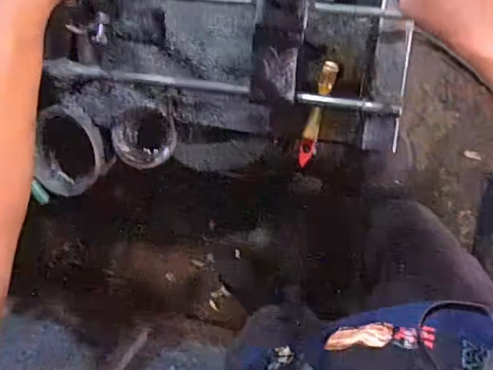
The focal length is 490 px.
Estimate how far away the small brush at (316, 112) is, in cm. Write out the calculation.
Opposite edges: (332, 60), (300, 168)
True size across the view ≈ 15.2 cm
Size in pixels = √((332 - 300)² + (168 - 60)²) = 113 px
Distance = focal length · true size / size in pixels = 490 · 15.2 / 113 = 65.9 cm
